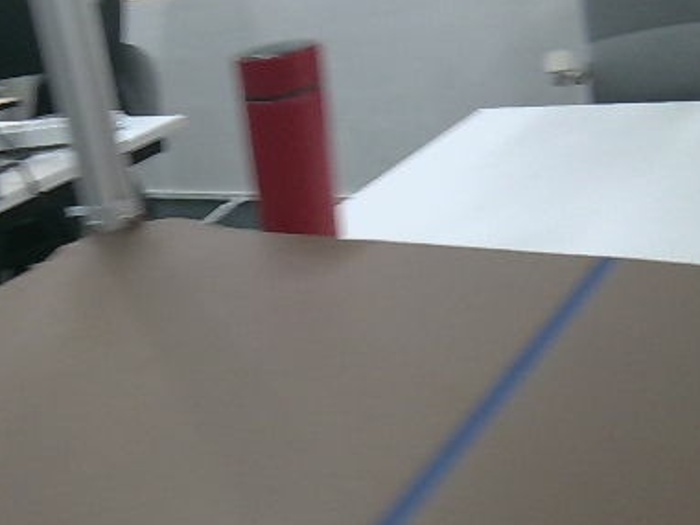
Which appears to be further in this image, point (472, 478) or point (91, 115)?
point (91, 115)

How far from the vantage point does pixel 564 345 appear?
44.5 centimetres

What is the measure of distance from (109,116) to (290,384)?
1.245ft

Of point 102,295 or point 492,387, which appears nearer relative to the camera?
point 492,387

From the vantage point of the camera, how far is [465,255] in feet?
1.88

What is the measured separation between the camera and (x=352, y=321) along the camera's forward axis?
51.5cm

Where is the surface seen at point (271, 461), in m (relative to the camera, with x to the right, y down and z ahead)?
(-0.037, 0.093, 0.395)

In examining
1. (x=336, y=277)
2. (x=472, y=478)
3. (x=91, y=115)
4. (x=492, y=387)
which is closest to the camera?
(x=472, y=478)

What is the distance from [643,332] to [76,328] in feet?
1.19

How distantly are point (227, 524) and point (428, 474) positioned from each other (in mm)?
89

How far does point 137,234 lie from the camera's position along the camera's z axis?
0.75 m

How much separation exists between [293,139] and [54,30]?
0.711 ft

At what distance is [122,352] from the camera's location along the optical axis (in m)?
0.53

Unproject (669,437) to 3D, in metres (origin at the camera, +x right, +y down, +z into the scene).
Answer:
(0.132, 0.073, 0.364)

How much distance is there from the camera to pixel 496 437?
38.4 centimetres

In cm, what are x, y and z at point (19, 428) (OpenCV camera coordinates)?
(-18.6, 9.3, 46.5)

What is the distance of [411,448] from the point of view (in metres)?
0.39

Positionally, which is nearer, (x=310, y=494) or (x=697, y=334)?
(x=310, y=494)

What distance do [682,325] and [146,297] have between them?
353mm

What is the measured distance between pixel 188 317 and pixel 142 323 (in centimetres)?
3.4

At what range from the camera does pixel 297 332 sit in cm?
51.3

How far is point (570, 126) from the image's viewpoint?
1070 mm

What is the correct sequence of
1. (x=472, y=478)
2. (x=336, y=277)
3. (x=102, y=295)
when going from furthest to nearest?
(x=102, y=295) > (x=336, y=277) > (x=472, y=478)
